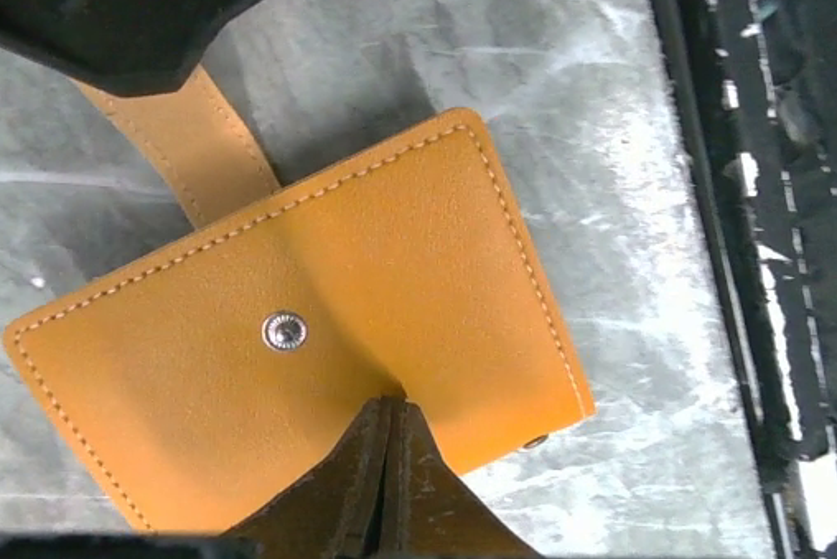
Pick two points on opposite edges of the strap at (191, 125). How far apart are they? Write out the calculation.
Actual span ≈ 2.0 cm
Edge pixels: (150, 160), (223, 99)
Apparent span = √((223 − 150)² + (160 − 99)²) = 95 px
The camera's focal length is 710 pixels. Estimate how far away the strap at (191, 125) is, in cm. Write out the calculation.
Depth = focal length × actual span ÷ apparent span = 710 × 2.0 ÷ 95 = 14.9 cm
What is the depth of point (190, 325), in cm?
14.2
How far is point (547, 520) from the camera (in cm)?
18.8
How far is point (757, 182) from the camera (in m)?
0.16
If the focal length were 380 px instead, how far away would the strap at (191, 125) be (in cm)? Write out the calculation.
Depth = focal length × actual span ÷ apparent span = 380 × 2.0 ÷ 95 = 8.0 cm
